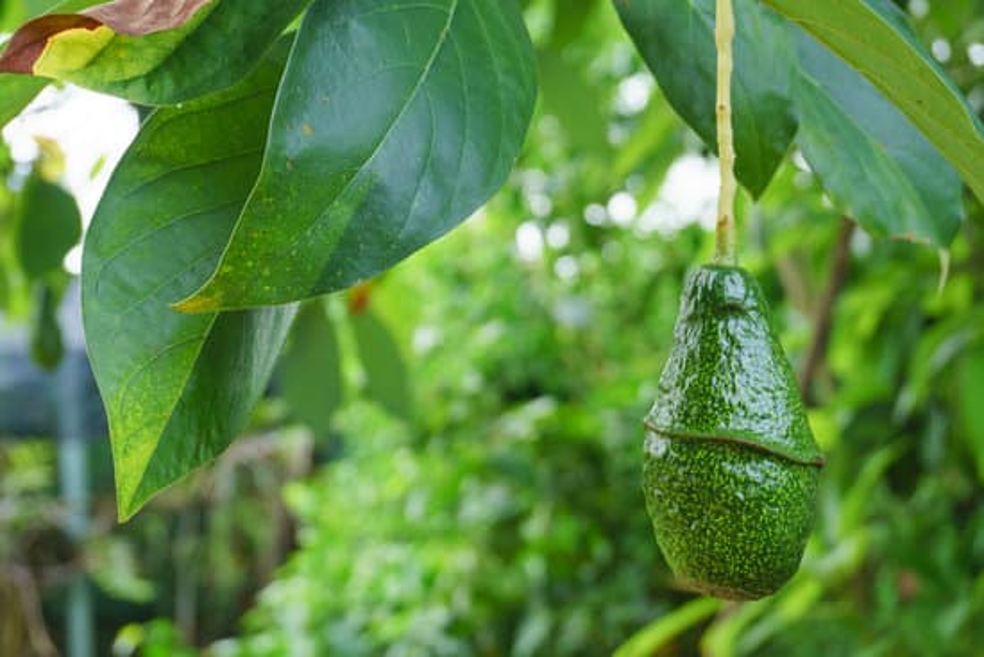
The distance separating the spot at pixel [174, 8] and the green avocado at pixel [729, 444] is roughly 0.239 m.
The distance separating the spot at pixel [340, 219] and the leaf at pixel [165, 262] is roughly 0.098 m.
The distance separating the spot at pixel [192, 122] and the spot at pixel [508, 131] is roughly 0.114 m.
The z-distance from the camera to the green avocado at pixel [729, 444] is 0.651 m.
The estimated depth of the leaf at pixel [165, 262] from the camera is 0.655 m.
